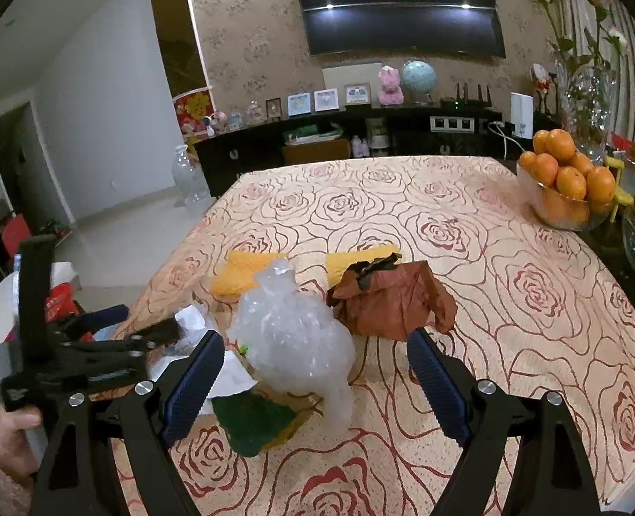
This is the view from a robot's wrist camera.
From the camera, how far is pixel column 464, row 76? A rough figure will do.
The distance between the lens and pixel column 464, row 76 is 123cm.
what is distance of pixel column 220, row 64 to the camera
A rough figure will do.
From where the picture was taken, pixel column 220, row 64 is about 141cm away.
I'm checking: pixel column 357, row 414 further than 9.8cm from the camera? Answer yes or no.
yes
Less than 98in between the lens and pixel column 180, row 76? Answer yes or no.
yes
